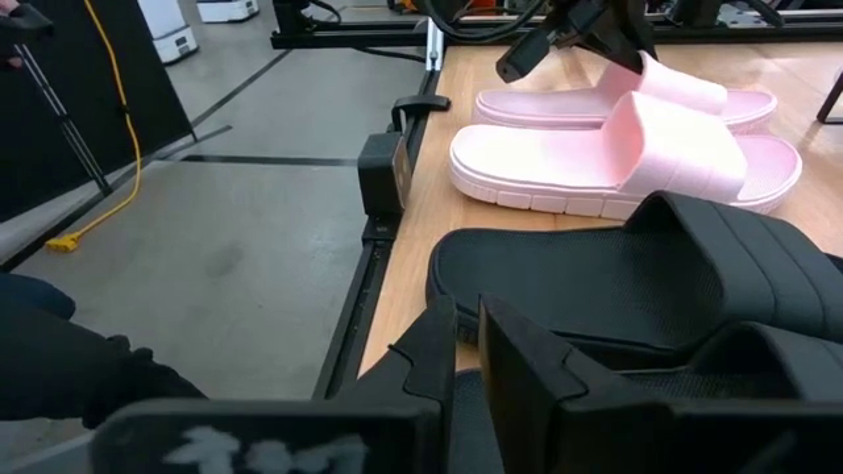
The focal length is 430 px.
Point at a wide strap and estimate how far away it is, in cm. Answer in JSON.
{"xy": [672, 144], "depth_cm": 27.9}
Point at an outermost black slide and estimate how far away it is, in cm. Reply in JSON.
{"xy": [634, 287], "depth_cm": 21.9}
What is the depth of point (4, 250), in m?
1.69
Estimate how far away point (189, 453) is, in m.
0.04
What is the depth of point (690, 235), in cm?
19.2
